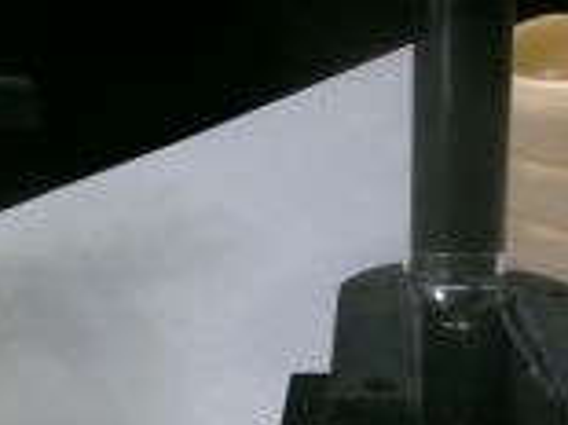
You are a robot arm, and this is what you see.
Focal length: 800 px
From the spot at pixel (x=78, y=196), how far is the dark pen at pixel (x=459, y=126) in cm? Leave out the unit.

52.9

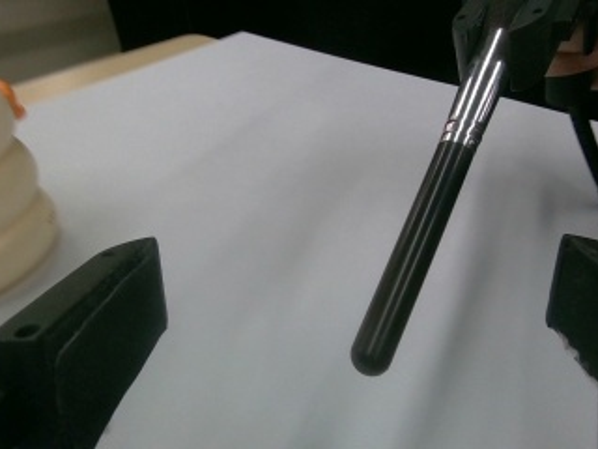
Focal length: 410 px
From the spot at pixel (x=430, y=204), how far is the glossy handle at pixel (x=425, y=219) in cm? Leave out the unit.

0.5

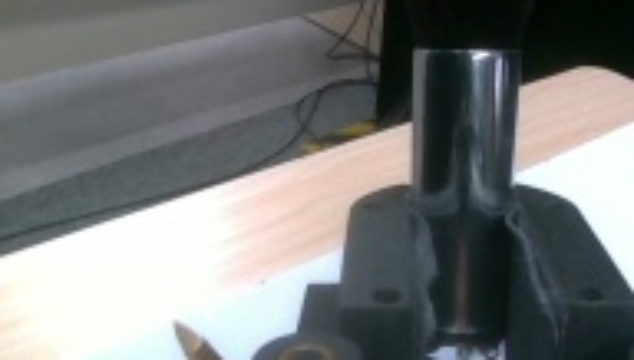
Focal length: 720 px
From the brush at pixel (x=457, y=137), how far is the spot at pixel (x=586, y=315) in cm? Leave out the unit.

2.9

